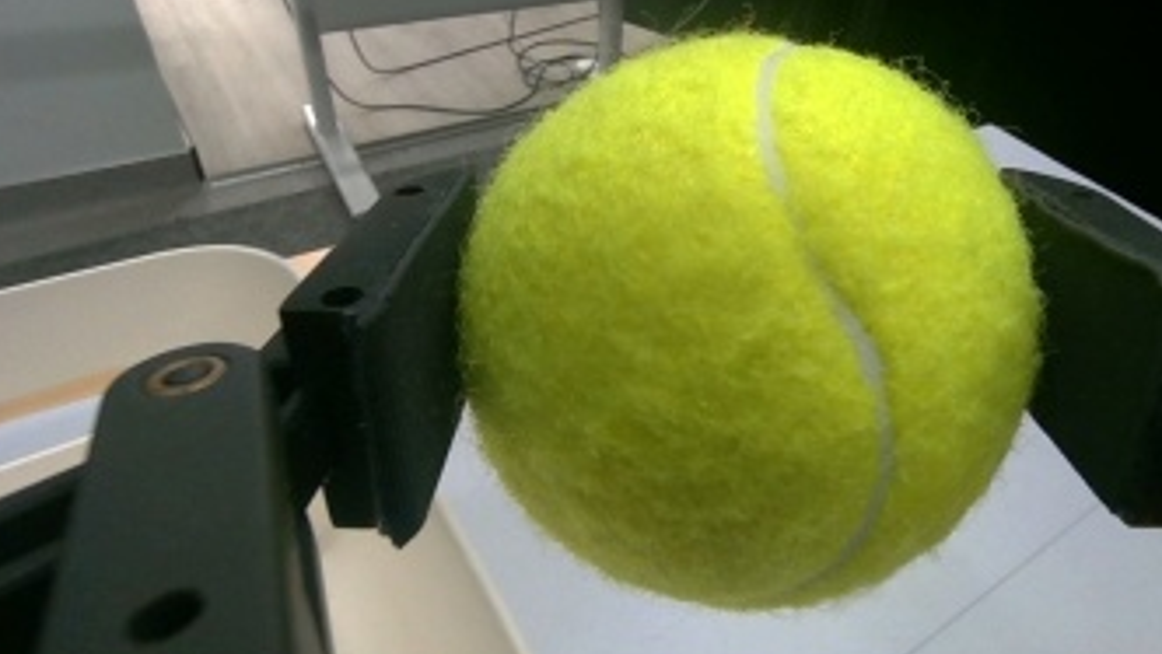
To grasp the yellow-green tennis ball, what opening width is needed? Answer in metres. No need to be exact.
0.07
